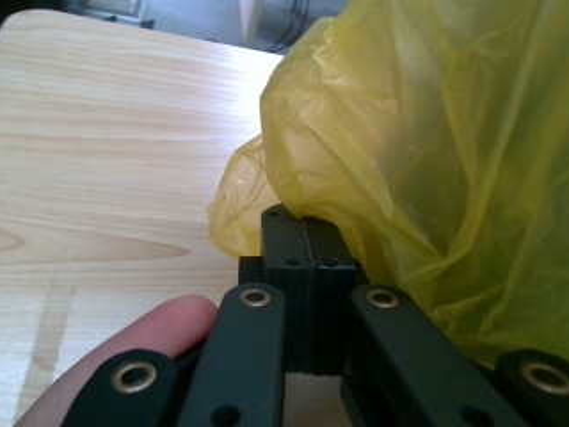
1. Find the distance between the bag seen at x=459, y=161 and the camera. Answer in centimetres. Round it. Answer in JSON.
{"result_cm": 10}
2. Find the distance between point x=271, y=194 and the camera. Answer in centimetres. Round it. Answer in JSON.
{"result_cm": 14}
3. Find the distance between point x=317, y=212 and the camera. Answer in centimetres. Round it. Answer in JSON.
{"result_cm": 12}
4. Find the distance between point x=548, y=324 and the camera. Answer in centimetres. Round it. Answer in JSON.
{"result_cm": 9}
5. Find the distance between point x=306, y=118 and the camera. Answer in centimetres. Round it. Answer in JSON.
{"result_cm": 11}
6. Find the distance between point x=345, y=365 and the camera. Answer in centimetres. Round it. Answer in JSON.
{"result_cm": 8}
